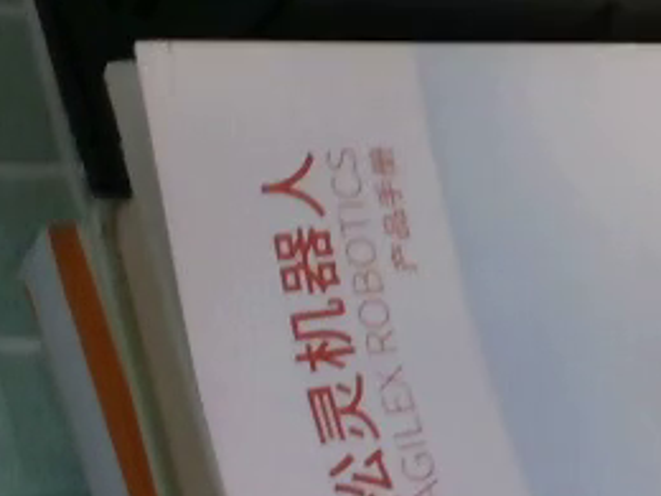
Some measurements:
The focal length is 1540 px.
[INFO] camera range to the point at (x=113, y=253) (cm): 31
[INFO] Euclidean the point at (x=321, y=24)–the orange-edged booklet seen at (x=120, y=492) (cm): 9
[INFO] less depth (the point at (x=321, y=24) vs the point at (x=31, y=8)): point at (x=321, y=24)
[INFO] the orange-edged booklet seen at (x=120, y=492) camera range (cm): 29
